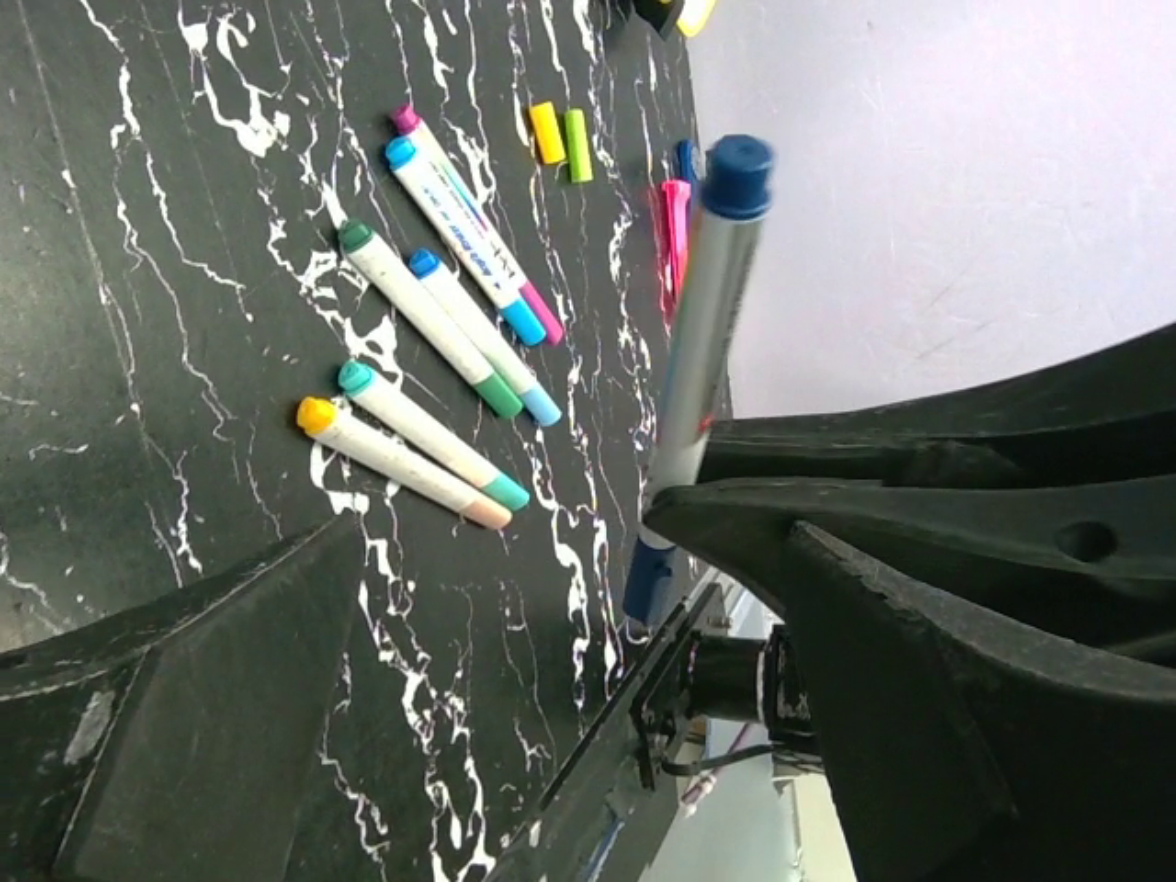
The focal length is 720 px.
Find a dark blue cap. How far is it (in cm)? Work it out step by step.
Pixel: (741, 160)
Edges: (733, 217), (741, 135)
Apparent size = sqrt((741 - 733)^2 + (217 - 135)^2) = 82 px
Real size: about 1.1 cm
Distance from the camera = focal length * real size / apparent size = 720 * 1.1 / 82 = 9.7 cm
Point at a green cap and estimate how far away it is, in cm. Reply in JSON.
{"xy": [497, 394], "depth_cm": 33.4}
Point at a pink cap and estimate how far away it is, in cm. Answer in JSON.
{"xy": [407, 120], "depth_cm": 28.6}
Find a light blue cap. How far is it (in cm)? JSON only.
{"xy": [357, 375], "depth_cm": 25.2}
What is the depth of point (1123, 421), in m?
0.137
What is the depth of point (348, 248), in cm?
25.9
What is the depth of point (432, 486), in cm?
28.9
